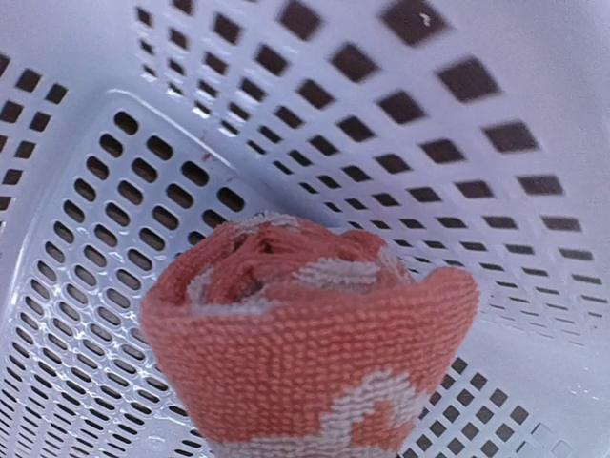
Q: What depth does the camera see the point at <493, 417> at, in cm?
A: Estimated at 11.6 cm.
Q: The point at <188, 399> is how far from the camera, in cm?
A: I'd say 6.1 cm.
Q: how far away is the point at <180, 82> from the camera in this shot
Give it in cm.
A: Close to 7.8 cm.
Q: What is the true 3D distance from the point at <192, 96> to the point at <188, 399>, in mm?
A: About 79 mm.
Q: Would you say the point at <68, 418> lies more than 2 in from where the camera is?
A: Yep.
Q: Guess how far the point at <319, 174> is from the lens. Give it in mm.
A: 87 mm or so.
